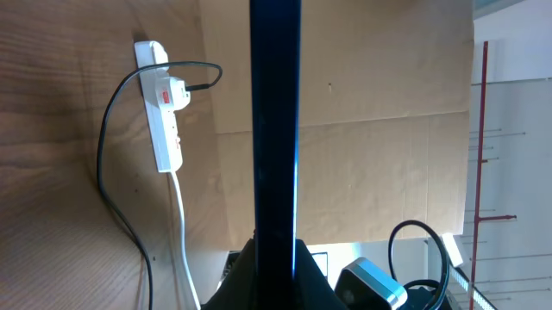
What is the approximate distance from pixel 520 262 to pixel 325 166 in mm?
3756

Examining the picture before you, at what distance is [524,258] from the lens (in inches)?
127.12

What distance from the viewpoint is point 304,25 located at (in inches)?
32.09

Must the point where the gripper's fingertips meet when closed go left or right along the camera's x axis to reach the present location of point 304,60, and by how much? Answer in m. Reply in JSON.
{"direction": "right", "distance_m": 0.078}

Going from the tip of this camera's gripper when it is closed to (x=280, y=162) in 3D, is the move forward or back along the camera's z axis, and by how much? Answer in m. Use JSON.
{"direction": "back", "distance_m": 0.034}

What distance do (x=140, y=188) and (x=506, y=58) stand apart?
357.7cm

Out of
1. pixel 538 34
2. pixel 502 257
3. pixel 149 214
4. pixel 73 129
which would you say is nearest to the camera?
pixel 73 129

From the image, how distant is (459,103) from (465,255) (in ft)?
10.53

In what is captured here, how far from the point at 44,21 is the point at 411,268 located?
4.24 meters

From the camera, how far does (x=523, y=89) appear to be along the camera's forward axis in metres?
2.85

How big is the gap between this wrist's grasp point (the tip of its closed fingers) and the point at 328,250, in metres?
2.95

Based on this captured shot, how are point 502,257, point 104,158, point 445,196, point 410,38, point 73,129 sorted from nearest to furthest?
1. point 73,129
2. point 104,158
3. point 410,38
4. point 445,196
5. point 502,257

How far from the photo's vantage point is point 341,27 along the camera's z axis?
813mm

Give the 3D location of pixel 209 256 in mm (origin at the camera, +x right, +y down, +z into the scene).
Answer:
(-175, 256, 707)

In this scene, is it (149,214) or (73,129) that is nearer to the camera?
(73,129)

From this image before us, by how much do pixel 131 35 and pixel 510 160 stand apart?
148.89 inches

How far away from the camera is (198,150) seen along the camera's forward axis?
0.70m

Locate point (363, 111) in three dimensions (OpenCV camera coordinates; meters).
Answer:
(0.263, -0.135, 0.863)

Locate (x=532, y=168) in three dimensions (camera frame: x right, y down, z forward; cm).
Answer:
(276.7, 14.4, 301.4)

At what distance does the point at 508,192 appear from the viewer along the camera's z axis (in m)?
3.08

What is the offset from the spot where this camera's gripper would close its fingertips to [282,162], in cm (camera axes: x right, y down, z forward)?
(0.2, -3.2, -3.4)

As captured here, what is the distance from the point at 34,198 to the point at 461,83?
990 mm

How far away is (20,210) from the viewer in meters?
0.22

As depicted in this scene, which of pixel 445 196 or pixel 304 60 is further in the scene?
pixel 445 196

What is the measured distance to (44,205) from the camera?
24.0cm

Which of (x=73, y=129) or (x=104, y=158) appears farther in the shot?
(x=104, y=158)

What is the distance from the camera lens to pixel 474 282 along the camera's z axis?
330.3 centimetres
